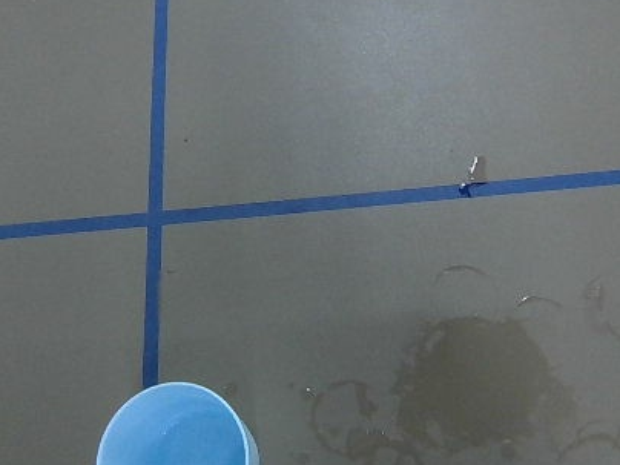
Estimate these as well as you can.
> Out of pixel (277, 432) and pixel (181, 60), which is closer in?
Pixel (277, 432).
> What's the range from the camera to pixel (537, 453)? Measure in inches.
16.2 inches.
> Estimate the camera's range to pixel (137, 336). Measure in inches.
18.2 inches.
> If you measured straight from pixel (137, 336) to pixel (181, 60) with a ruler, what would you get? Measure in inches.
8.0 inches.
